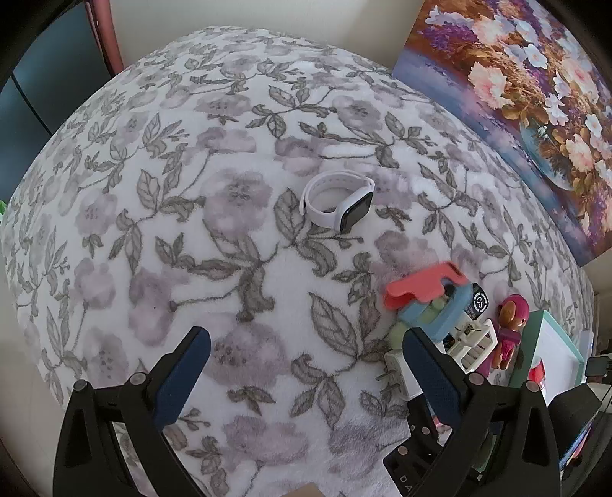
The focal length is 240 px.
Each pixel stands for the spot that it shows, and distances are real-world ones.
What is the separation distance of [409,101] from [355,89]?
88mm

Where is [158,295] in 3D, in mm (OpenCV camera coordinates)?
(-118, 27, 162)

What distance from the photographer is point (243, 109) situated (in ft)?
0.74

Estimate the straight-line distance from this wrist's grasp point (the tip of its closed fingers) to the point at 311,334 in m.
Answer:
0.04

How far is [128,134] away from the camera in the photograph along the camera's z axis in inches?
8.05

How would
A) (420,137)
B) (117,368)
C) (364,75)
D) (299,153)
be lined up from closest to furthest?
(117,368)
(299,153)
(420,137)
(364,75)

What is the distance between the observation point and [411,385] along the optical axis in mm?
140

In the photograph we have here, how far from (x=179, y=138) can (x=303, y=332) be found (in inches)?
9.33

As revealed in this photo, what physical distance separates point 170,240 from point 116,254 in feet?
0.20

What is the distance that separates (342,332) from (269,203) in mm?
121

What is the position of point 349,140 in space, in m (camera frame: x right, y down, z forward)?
(0.048, -0.131, 0.225)

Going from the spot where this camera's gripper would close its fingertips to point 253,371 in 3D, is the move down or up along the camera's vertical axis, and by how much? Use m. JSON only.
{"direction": "down", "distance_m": 0.045}

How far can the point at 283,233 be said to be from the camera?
188mm

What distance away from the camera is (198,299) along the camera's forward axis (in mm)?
166

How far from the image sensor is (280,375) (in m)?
0.16

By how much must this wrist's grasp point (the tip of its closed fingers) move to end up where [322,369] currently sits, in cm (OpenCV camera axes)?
(1.3, 4.5, 3.2)

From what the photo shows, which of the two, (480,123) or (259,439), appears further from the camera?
(480,123)

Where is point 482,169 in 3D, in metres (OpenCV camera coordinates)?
(0.257, -0.135, 0.248)

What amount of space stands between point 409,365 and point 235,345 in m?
0.12

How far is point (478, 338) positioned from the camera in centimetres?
14.4

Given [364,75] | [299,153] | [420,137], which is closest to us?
[299,153]

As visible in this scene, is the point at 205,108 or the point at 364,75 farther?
the point at 364,75

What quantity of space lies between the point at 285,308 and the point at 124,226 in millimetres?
172

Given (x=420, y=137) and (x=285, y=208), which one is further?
(x=420, y=137)

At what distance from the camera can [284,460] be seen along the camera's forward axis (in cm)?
13.7

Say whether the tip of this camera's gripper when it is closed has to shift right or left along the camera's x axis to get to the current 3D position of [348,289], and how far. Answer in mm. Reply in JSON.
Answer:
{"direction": "right", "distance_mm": 34}

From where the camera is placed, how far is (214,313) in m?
0.17
